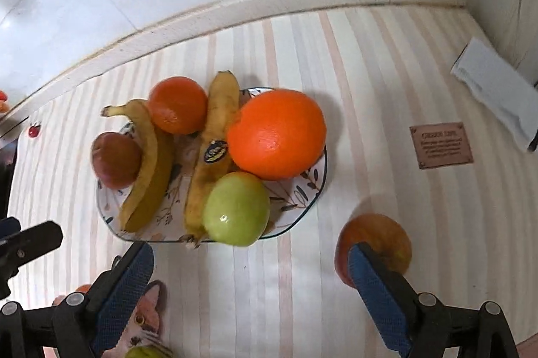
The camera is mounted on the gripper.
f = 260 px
Operator: To touch the green apple at [237, 209] and then the reddish apple at [380, 241], should the gripper travel to the left or right?
Robot: right
Operator: If the reddish apple at [380, 241] and the green apple at [237, 209] were accidentally swapped, on which side of the reddish apple at [380, 241] would the green apple at [237, 209] then be, left or right?
Robot: right
